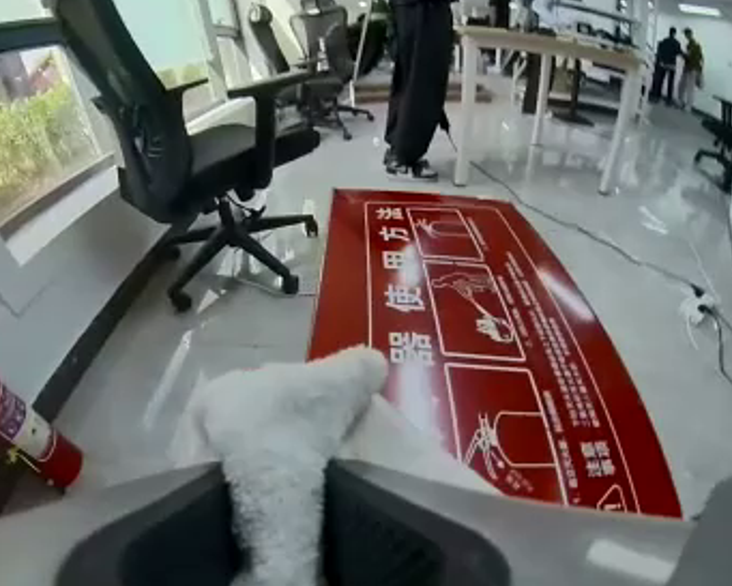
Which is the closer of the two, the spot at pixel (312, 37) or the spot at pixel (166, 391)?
The spot at pixel (166, 391)
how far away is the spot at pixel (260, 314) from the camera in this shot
0.963 m
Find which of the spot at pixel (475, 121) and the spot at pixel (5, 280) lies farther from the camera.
The spot at pixel (475, 121)
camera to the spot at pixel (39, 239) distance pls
0.614 m
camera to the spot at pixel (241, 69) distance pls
2.898 m
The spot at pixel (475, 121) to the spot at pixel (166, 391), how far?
3.417 m
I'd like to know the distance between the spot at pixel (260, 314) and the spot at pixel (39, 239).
0.719 m
